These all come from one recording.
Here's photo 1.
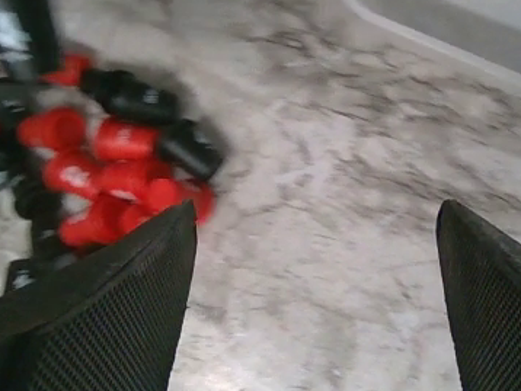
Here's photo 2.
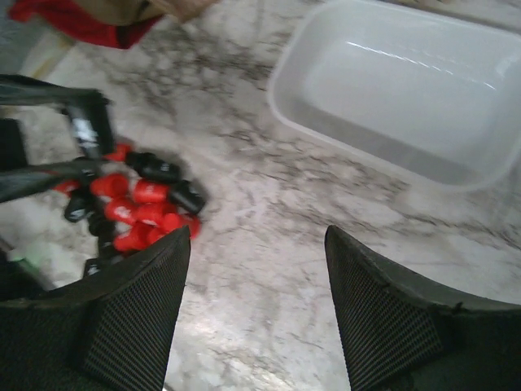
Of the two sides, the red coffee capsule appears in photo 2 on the left.
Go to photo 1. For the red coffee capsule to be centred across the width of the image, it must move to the right.
